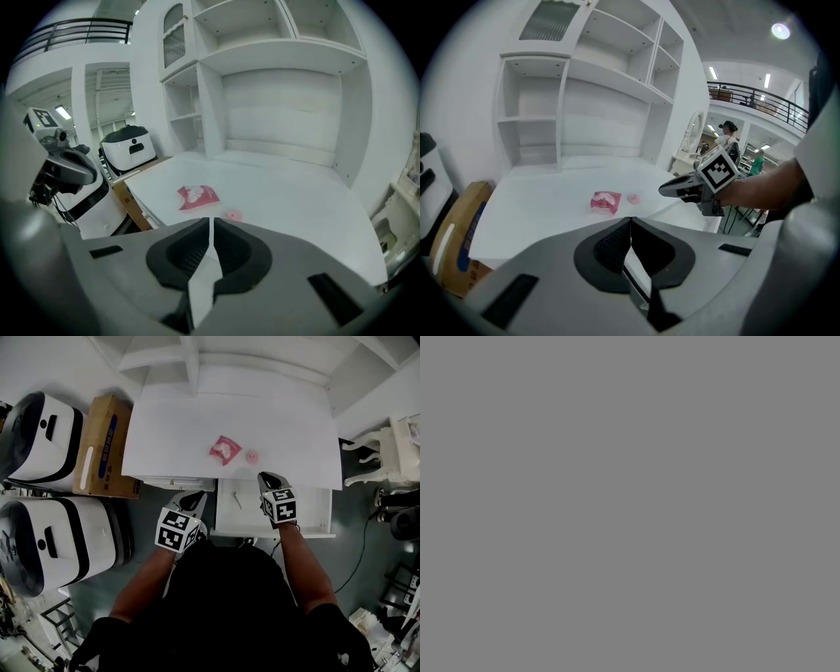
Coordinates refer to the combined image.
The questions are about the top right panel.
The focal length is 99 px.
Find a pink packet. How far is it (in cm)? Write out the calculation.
Location: (605, 202)
Endpoints: (591, 199), (619, 205)
Size in the image = sqrt((619 - 591)**2 + (205 - 199)**2) = 29 px
Real size ~ 9.1 cm
Distance from the camera = focal length * real size / size in the image = 99 * 9.1 / 29 = 31.1 cm
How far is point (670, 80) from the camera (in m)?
0.594
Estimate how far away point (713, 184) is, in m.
0.164
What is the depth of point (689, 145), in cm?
150.3
